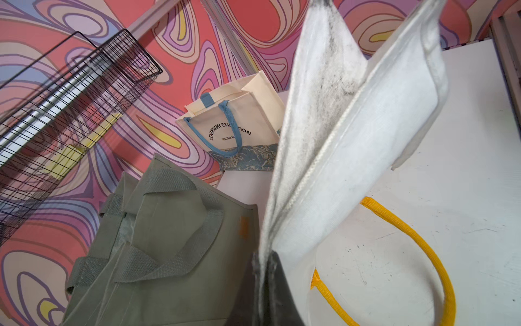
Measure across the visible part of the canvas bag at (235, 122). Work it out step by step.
Physical size: about 28.8 cm
Opposite edges: (215, 89), (266, 170)
Apparent size = sqrt((266 - 215)^2 + (170 - 89)^2) = 96 px
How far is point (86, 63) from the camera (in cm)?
40.5
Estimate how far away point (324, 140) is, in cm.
9.9
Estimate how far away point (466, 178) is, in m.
0.32
